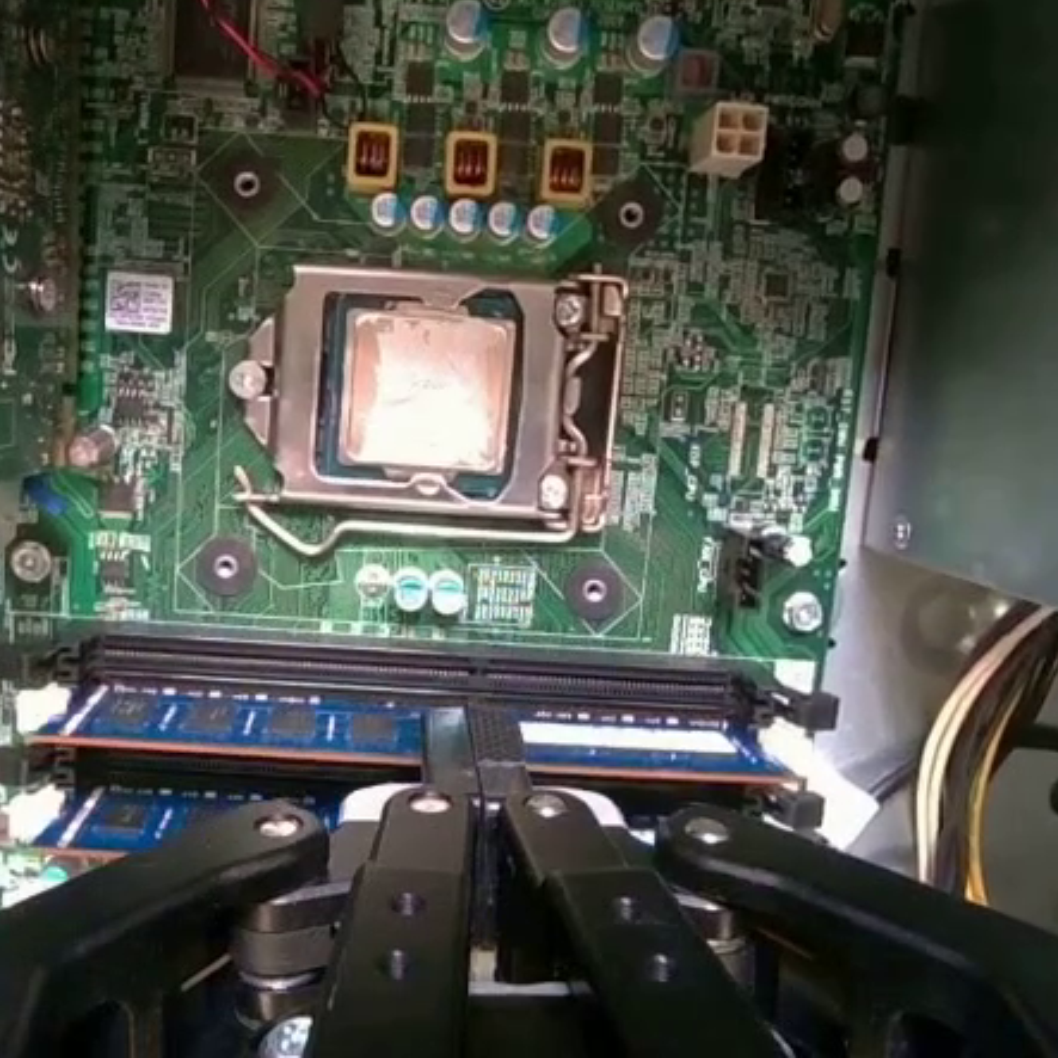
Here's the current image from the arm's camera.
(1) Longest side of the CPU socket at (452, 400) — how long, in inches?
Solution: 2.9 in
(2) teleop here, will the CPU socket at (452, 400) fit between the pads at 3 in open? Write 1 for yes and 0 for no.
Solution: 1
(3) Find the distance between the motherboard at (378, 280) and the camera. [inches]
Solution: 7.1 in
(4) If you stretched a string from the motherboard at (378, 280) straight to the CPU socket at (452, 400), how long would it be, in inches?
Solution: 1.1 in
